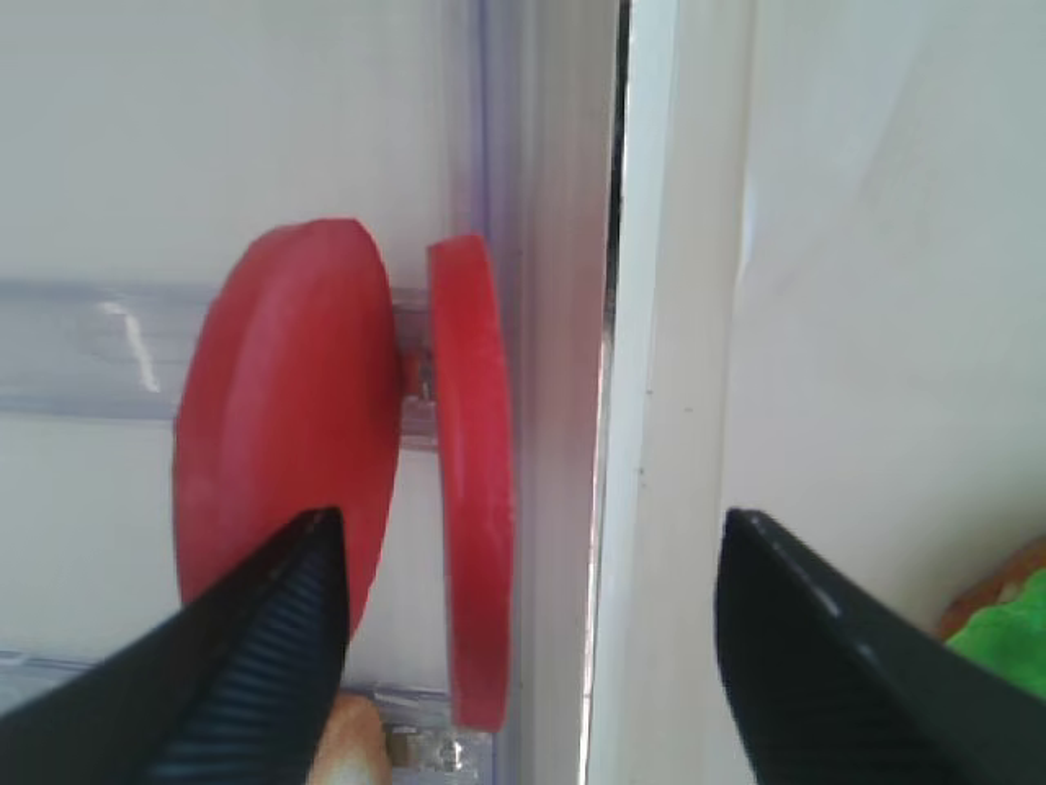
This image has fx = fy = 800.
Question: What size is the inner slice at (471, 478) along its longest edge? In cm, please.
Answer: 7.7

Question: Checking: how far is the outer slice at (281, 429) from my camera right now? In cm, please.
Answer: 11.4

